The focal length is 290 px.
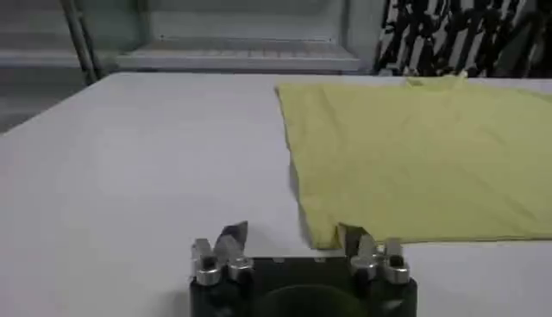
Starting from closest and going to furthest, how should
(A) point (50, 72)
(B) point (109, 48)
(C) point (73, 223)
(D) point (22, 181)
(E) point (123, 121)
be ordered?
(C) point (73, 223)
(D) point (22, 181)
(E) point (123, 121)
(B) point (109, 48)
(A) point (50, 72)

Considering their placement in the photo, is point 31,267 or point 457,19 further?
point 457,19

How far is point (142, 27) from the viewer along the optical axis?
1.272 meters

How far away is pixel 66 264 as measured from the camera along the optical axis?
0.201 m

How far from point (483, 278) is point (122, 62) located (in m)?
1.177

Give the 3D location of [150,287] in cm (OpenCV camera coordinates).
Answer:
(-8.4, 8.3, 18.7)

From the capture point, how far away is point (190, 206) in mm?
257

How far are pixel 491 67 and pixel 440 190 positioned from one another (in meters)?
1.397

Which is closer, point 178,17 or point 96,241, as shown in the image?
point 96,241

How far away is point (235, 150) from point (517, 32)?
5.067 ft

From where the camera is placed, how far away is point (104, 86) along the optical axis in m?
0.537

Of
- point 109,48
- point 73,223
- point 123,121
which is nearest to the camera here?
point 73,223

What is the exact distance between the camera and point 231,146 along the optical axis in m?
0.353

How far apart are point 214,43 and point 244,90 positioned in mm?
842

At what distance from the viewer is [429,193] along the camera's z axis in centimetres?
27.6

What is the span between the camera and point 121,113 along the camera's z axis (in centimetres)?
43.3

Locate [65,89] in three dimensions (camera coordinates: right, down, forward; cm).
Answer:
(-92.2, -31.8, 122.8)

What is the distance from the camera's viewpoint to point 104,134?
0.372 m

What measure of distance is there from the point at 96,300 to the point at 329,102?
16.09 inches

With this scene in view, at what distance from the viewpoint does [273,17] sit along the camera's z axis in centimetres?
130.8

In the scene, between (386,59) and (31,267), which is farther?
(386,59)

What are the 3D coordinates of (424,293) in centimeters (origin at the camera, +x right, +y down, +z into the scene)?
(9.8, 8.7, 18.7)

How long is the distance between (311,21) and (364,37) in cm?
38.4
